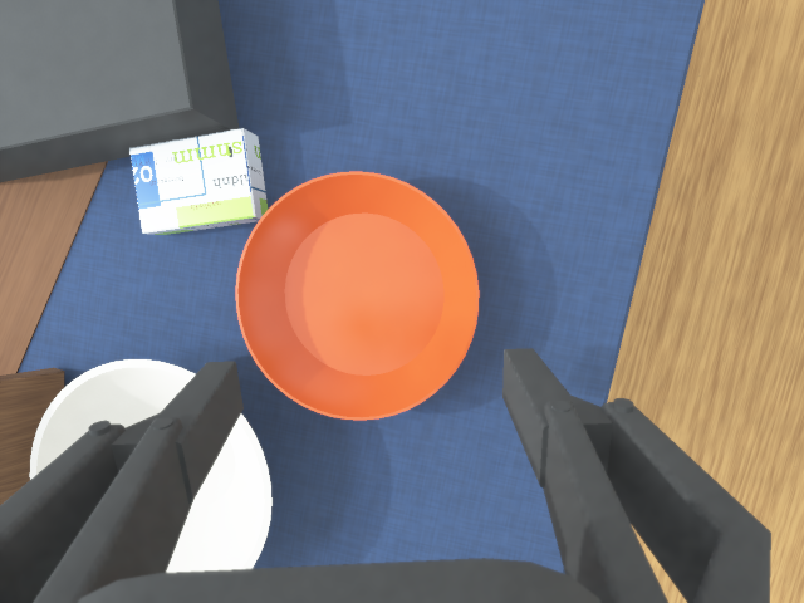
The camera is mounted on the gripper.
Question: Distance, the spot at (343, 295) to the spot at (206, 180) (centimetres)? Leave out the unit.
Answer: 8.3

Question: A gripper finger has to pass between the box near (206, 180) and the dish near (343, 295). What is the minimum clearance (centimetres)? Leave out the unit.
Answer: 0.9

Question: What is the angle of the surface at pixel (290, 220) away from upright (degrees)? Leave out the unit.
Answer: 38

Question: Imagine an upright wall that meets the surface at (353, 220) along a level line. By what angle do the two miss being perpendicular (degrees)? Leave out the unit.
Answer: 2

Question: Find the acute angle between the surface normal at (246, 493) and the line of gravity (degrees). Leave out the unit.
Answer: 45

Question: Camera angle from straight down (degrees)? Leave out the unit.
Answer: 9

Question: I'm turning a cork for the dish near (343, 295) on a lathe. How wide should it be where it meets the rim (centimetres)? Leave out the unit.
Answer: 10.7

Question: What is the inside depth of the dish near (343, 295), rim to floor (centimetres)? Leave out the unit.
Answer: 1.9

